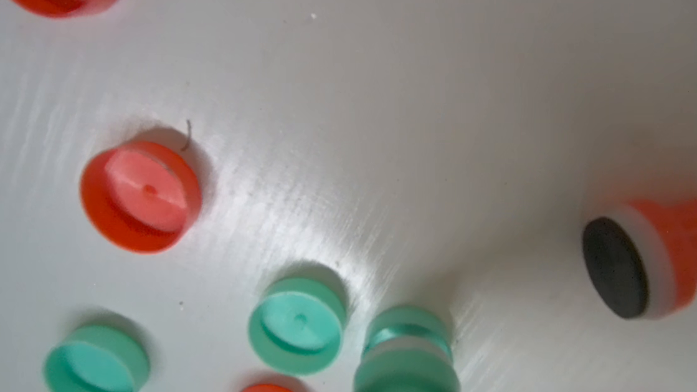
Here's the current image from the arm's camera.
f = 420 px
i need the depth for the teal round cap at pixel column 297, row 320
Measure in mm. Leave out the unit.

120

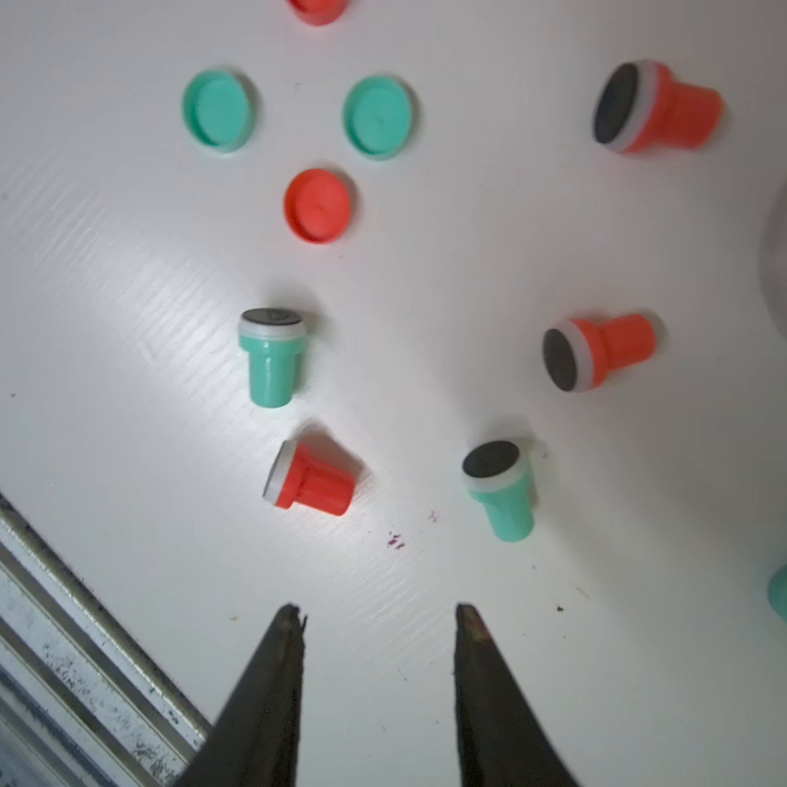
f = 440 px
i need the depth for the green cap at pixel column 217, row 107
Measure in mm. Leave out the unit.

175

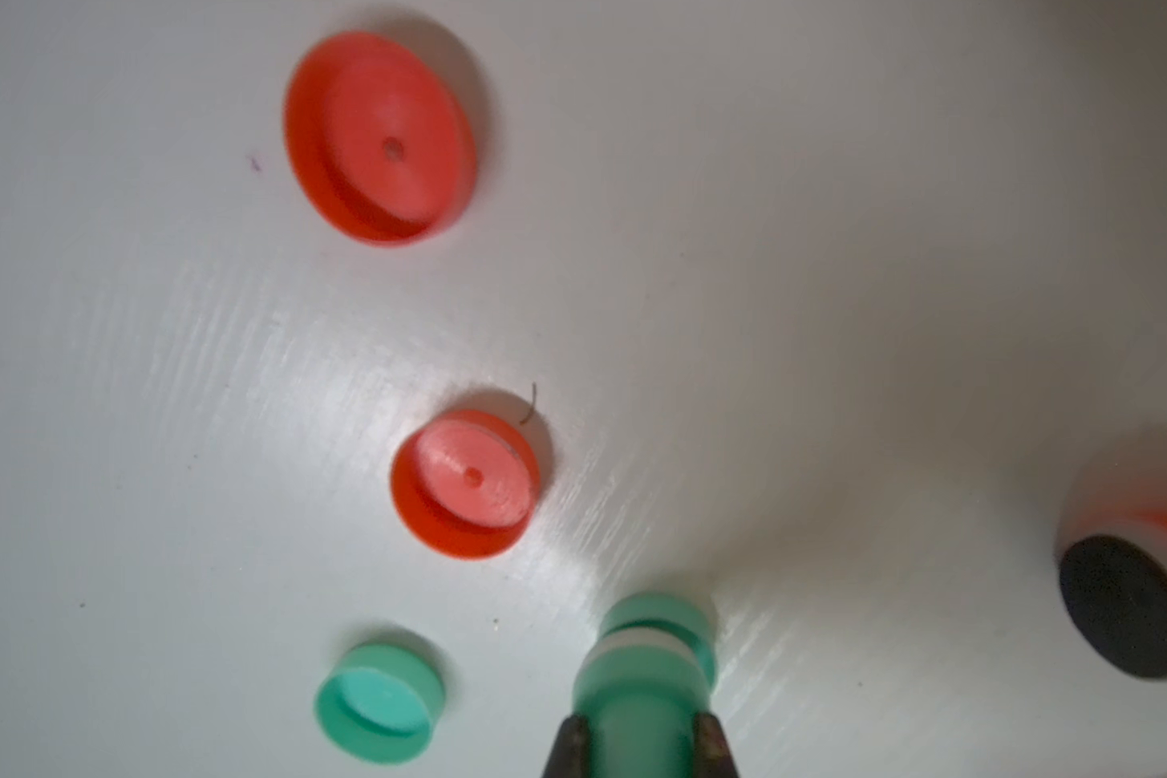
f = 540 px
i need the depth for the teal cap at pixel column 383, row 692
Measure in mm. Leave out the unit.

122

